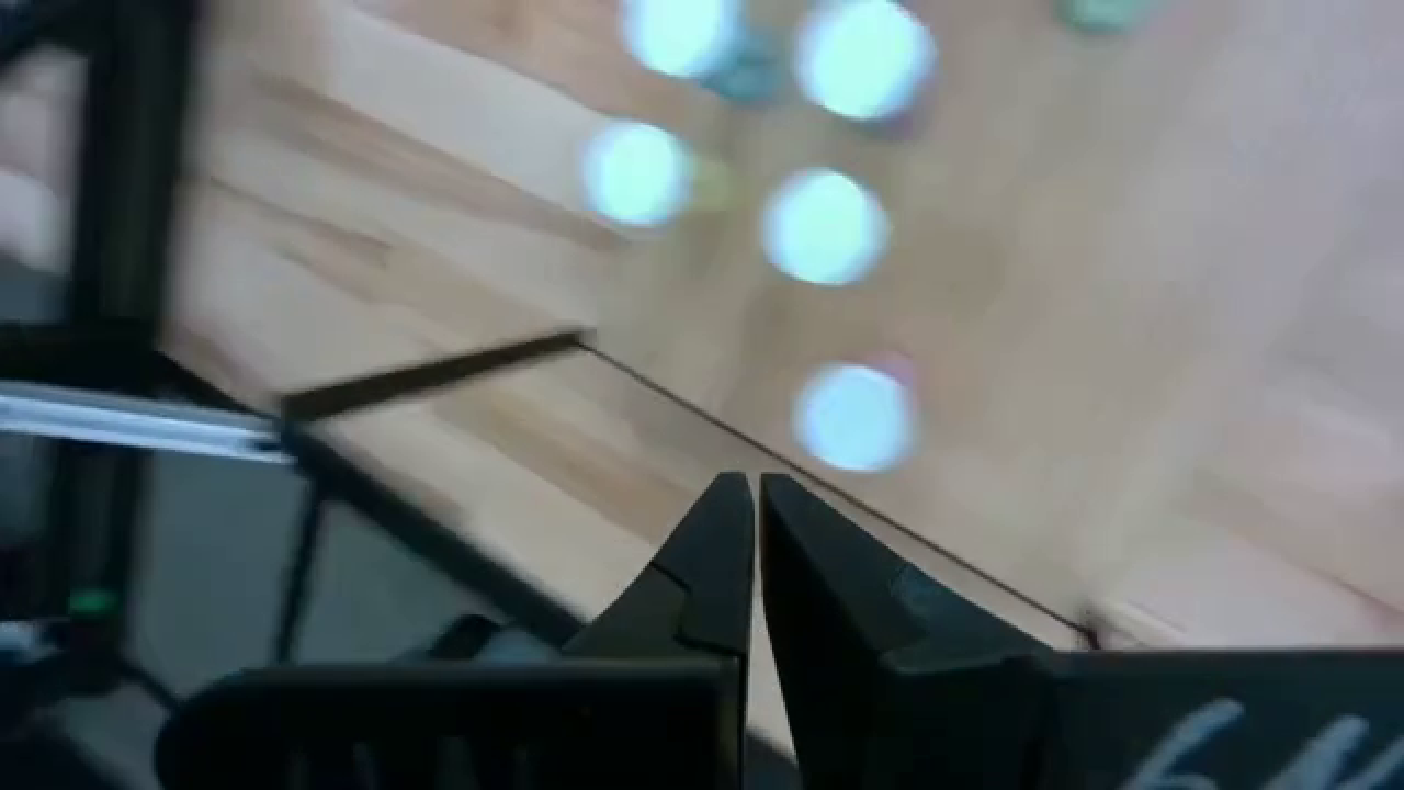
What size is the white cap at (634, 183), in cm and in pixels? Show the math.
Real size ≈ 2.6 cm
Opposite edges: (627, 225), (646, 126)
Size in pixels = √((646 - 627)² + (225 - 126)²) = 101 px
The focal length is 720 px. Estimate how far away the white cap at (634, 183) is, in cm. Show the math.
Distance from the camera = focal length × real size / size in pixels = 720 × 2.6 / 101 = 18.5 cm
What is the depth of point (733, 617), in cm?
6.5
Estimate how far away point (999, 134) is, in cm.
21.1
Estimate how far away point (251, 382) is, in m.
0.415
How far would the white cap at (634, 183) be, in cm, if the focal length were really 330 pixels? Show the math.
Distance from the camera = focal length × real size / size in pixels = 330 × 2.6 / 101 = 8.5 cm
